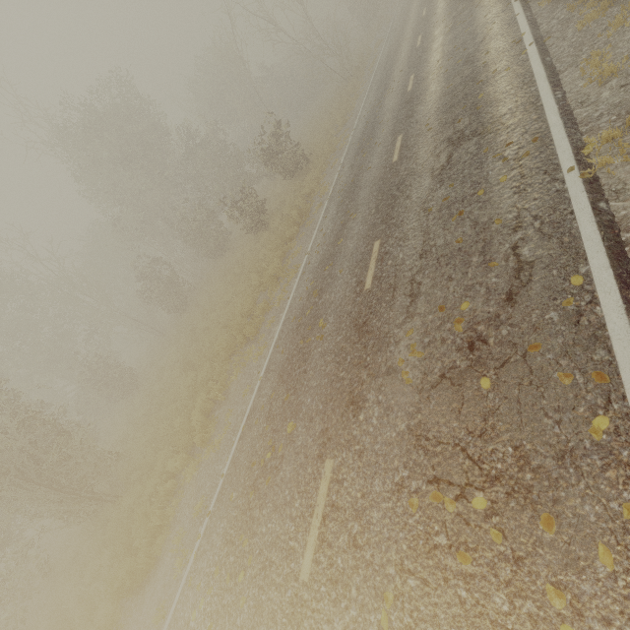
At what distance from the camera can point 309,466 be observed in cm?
518

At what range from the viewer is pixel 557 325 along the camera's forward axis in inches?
141

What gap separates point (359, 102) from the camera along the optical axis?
19141 millimetres

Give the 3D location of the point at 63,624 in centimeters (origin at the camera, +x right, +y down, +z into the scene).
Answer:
(-715, 881, 896)

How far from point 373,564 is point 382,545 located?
0.71 feet

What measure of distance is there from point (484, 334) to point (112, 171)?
27496mm

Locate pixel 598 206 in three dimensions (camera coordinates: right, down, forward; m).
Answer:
(3.65, -1.40, 4.06)

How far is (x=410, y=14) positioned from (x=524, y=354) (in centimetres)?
2683

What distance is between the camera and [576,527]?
261cm

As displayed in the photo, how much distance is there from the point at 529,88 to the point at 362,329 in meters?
6.08

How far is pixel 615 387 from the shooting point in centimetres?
292

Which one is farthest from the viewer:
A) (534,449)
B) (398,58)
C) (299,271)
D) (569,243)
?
(398,58)

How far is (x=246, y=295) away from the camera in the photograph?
1360 centimetres

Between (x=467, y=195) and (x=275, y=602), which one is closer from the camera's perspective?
(x=275, y=602)

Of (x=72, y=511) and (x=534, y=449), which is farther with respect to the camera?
(x=72, y=511)

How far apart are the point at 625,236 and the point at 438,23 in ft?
53.7

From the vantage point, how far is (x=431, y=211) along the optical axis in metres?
6.55

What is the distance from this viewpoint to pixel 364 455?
14.7ft

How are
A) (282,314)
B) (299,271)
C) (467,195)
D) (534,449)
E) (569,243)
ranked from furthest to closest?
(299,271) → (282,314) → (467,195) → (569,243) → (534,449)

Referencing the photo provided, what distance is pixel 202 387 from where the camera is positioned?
11211 mm

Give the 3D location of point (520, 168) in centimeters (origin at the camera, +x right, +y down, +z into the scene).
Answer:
(350, -250, 538)

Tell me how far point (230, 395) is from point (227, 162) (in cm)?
2208
